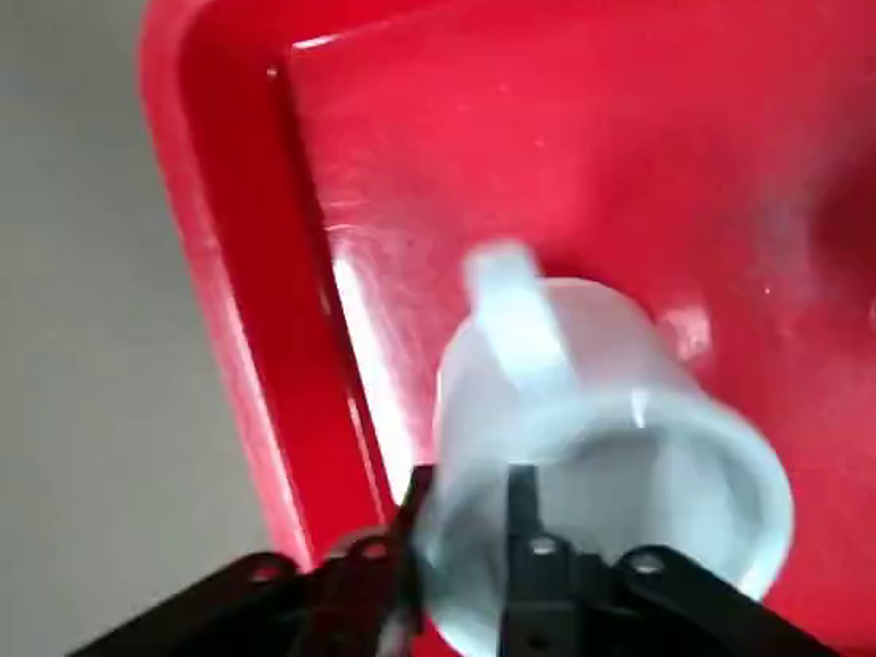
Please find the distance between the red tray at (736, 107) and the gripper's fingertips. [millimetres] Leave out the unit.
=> 123
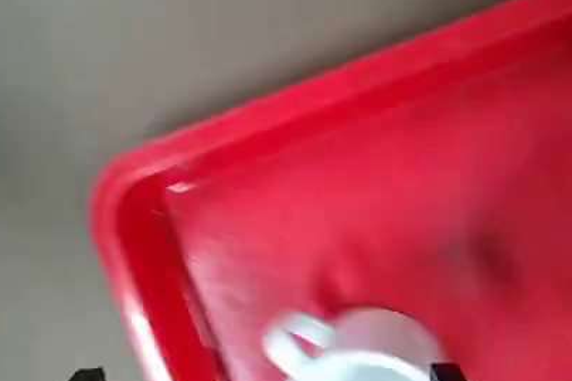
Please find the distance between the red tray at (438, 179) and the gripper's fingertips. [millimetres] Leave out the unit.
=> 146
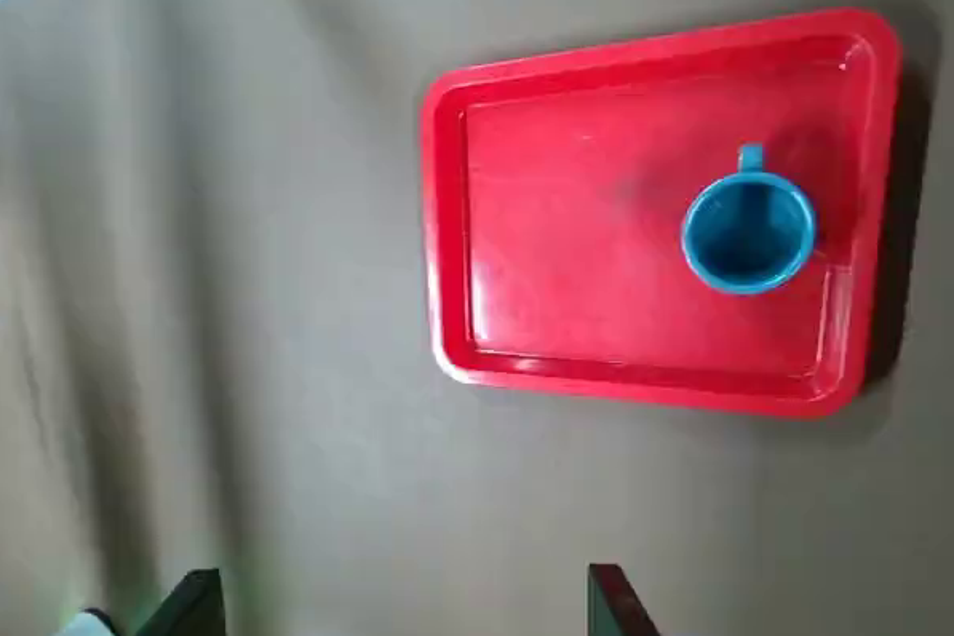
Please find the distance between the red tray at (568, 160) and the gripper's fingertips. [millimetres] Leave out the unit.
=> 419
